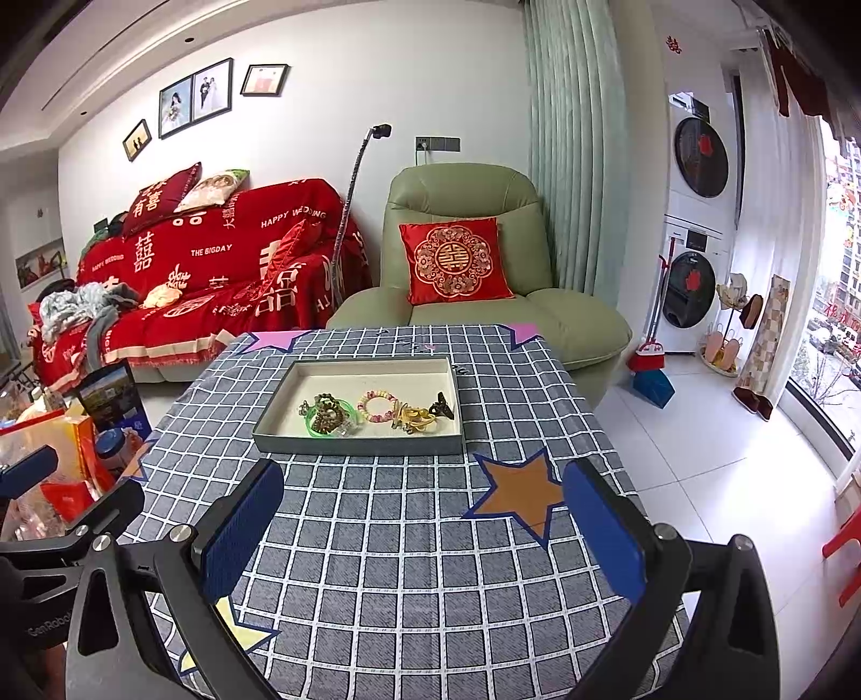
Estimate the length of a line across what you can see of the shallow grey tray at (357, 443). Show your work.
Physical span: about 30.6 cm
Edge pixels: (266, 405), (458, 402)
Apparent span = sqrt((458 - 266)^2 + (405 - 402)^2) = 192 px
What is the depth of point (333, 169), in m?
1.661
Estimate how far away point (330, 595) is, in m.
0.258
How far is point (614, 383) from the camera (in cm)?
158.3
